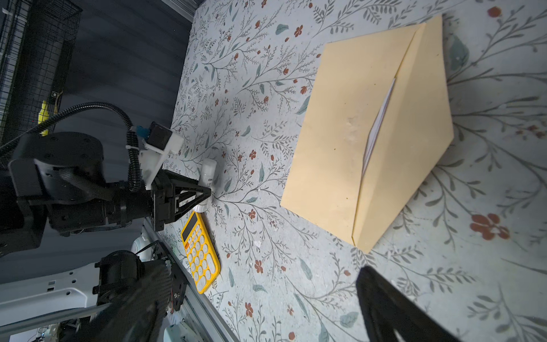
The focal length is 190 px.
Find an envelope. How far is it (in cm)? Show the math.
Pixel: (352, 203)
Endpoints: (307, 107), (447, 146)
Size in pixels = √((447 − 307)² + (146 − 107)²) = 145 px
Physical size ≈ 15.8 cm
Distance = focal length × physical size / size in pixels = 190 × 15.8 / 145 = 20.7 cm
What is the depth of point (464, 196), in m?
0.152
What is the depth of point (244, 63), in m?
0.404
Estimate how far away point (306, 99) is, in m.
0.276
